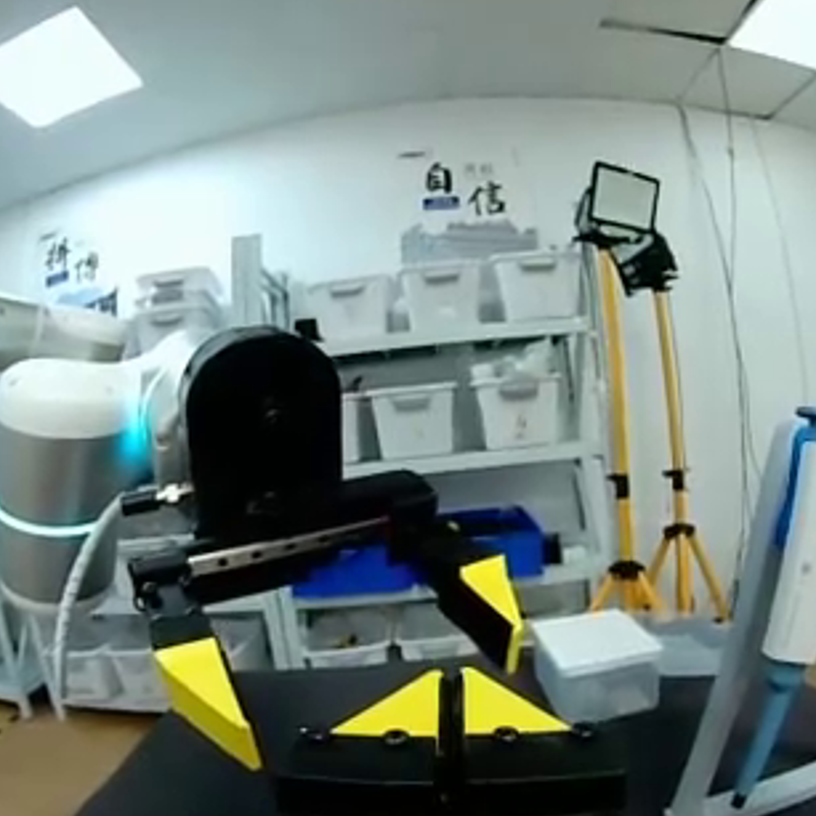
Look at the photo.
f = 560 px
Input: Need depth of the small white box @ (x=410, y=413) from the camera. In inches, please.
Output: 71.7 in or so.
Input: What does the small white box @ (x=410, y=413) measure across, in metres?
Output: Roughly 0.253 m.
